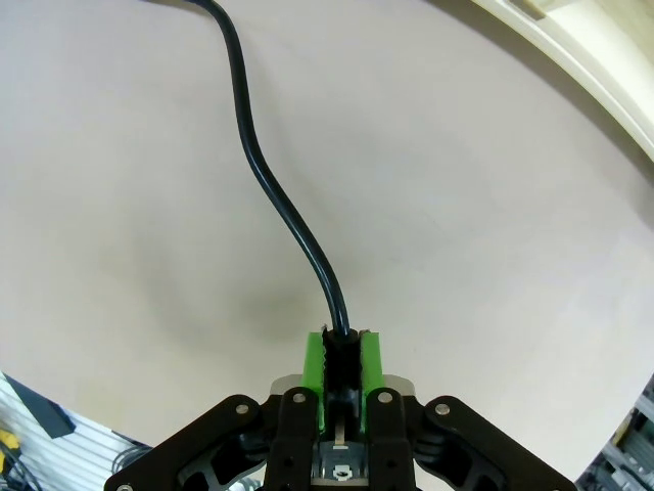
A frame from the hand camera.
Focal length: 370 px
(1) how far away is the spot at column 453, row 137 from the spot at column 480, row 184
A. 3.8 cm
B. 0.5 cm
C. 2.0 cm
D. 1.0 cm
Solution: A
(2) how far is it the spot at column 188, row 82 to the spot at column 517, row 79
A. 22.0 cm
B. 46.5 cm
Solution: A
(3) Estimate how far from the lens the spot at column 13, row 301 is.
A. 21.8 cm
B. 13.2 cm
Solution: A
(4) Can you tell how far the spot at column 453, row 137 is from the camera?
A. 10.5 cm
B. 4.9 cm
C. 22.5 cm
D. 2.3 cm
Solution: C
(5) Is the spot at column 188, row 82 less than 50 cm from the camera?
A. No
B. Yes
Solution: B
